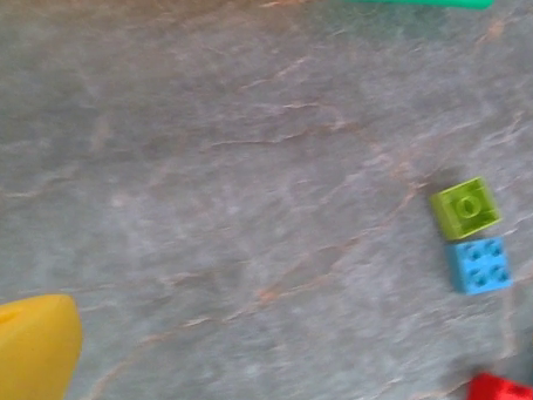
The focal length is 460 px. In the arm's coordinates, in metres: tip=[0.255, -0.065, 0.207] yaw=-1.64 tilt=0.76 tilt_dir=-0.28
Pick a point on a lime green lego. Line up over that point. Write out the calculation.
Lime green lego: at (464, 209)
Going straight down, the gripper lands at: (246, 294)
Error right in the image ≈ 0.141 m
Error up in the image ≈ 0.053 m
Image right, in the arm's axes = (cos(yaw), sin(yaw)) = (cos(-1.64), sin(-1.64)) = (-0.069, -0.998)
Image up, in the arm's axes = (-sin(yaw), cos(yaw)) = (0.998, -0.069)
Move = error right · image right + error up · image up = 0.141 · (-0.069, -0.998) + 0.053 · (0.998, -0.069) = (0.043, -0.144) m
Target = tip + move = (0.255, -0.065) + (0.043, -0.144) = (0.298, -0.209) m
Distance to move = √(0.043² + (-0.144)²) = 0.150 m
Lined up to begin with (within 0.02 m)? 0.150 ≥ 0.02, so no
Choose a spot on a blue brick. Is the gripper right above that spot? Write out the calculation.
Blue brick: at (479, 269)
Going straight down, the gripper lands at: (246, 294)
Error right in the image ≈ 0.146 m
Error up in the image ≈ 0.014 m
Image right, in the arm's axes = (cos(yaw), sin(yaw)) = (cos(-1.64), sin(-1.64)) = (-0.069, -0.998)
Image up, in the arm's axes = (-sin(yaw), cos(yaw)) = (0.998, -0.069)
Move = error right · image right + error up · image up = 0.146 · (-0.069, -0.998) + 0.014 · (0.998, -0.069) = (0.004, -0.147) m
Target = tip + move = (0.255, -0.065) + (0.004, -0.147) = (0.259, -0.212) m
Distance to move = √(0.004² + (-0.147)²) = 0.147 m
Lined up (within 0.02 m)? 0.147 ≥ 0.02, so no
